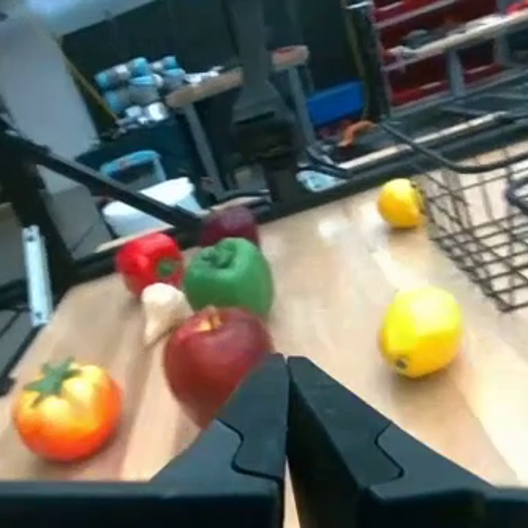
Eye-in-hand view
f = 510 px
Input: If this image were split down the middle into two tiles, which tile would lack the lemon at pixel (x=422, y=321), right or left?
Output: left
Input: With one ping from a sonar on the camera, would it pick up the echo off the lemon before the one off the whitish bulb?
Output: yes
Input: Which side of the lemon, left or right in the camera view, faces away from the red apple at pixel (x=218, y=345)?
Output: right
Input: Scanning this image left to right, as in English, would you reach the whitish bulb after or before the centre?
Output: before
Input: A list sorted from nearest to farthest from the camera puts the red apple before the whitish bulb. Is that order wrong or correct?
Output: correct
